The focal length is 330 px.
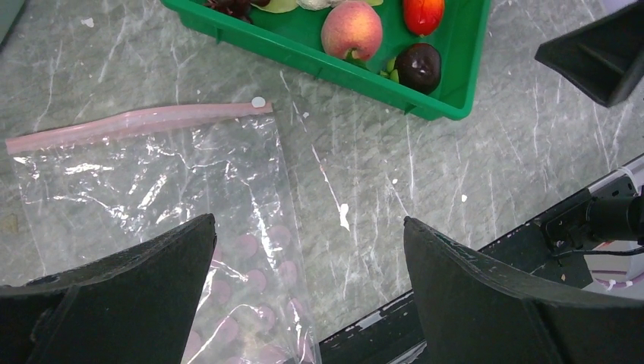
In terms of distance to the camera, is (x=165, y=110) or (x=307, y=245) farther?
(x=307, y=245)

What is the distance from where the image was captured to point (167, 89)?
0.37 m

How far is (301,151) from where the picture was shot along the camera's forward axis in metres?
0.40

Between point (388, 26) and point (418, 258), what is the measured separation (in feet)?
1.35

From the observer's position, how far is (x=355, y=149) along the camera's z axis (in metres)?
0.42

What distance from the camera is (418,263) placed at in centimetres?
12.5

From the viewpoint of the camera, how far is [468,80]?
0.40 metres

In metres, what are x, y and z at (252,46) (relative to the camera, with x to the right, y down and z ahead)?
(-0.080, -0.161, 0.382)

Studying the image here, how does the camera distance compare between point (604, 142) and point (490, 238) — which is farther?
point (604, 142)

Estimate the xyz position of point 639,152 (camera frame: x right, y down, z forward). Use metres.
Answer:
(0.541, -0.055, 0.553)

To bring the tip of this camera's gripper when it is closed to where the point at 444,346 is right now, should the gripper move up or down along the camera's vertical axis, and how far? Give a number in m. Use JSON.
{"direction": "down", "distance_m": 0.032}

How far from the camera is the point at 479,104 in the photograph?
0.48m

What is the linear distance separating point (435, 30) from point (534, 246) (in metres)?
0.34

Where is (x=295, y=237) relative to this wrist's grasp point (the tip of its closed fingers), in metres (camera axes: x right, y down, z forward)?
(-0.024, 0.046, 0.236)

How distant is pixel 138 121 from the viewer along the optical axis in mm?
341

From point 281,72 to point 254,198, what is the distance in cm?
16.0

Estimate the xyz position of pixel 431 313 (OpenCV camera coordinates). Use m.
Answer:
(0.037, 0.044, 0.110)

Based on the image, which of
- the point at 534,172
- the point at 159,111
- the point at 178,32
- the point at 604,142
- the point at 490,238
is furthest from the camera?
the point at 604,142

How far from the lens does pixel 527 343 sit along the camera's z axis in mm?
61

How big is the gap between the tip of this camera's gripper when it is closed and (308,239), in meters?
0.24

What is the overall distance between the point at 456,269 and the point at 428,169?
37.1 cm

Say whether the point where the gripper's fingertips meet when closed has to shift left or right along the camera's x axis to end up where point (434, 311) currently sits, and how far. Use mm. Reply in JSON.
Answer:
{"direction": "right", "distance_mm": 43}

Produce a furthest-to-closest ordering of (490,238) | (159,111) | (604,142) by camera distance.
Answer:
1. (604,142)
2. (490,238)
3. (159,111)

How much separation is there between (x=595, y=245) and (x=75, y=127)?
69.8 centimetres

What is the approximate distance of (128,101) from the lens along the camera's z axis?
1.174ft

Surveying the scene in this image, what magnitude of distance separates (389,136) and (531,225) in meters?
0.25

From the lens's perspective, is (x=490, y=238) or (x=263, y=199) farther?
(x=490, y=238)
